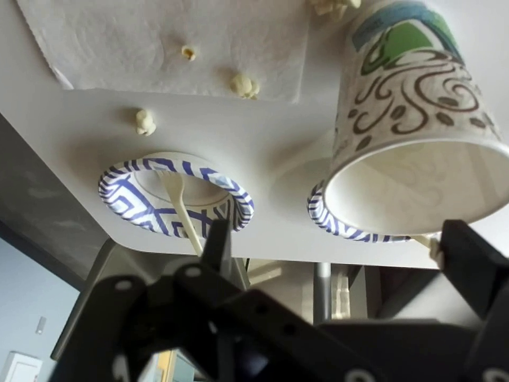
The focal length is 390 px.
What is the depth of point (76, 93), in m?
0.30
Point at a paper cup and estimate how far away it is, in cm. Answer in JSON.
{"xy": [426, 168], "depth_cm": 22.9}
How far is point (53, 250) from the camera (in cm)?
256.6
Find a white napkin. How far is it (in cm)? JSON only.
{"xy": [111, 43], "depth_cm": 26.0}
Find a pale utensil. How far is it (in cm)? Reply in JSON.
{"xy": [174, 189], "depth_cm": 39.4}
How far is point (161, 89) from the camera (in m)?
0.29
